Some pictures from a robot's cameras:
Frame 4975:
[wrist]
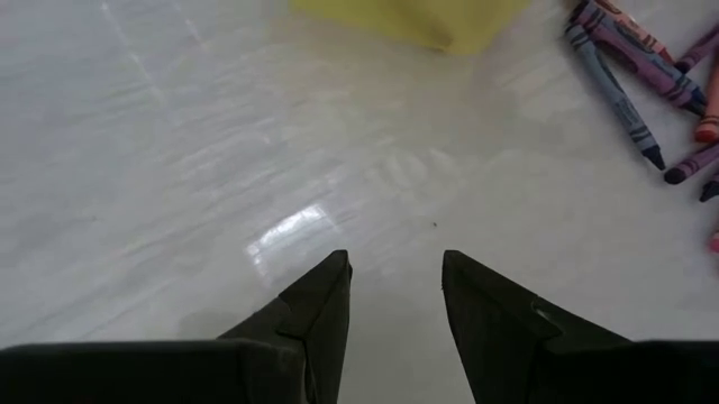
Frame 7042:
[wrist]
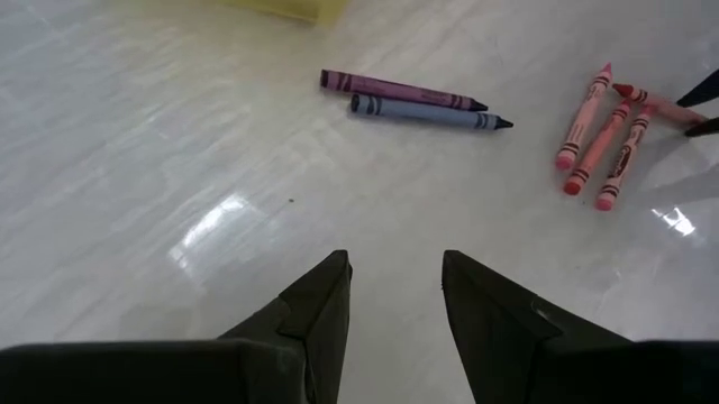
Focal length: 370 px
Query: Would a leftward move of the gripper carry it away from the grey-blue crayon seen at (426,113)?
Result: yes
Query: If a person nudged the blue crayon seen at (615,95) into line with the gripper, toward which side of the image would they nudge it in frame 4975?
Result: left
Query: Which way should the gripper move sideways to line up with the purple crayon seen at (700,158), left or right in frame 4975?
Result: right
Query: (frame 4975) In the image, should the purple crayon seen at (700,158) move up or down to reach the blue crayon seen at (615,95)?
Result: up
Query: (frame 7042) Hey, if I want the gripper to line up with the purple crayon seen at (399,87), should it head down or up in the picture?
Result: up
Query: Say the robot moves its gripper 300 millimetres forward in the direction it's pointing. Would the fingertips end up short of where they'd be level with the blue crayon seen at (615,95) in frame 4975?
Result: no
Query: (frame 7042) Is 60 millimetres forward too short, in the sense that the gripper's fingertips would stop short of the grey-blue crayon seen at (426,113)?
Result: yes
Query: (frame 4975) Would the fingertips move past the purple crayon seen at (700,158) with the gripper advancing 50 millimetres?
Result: no
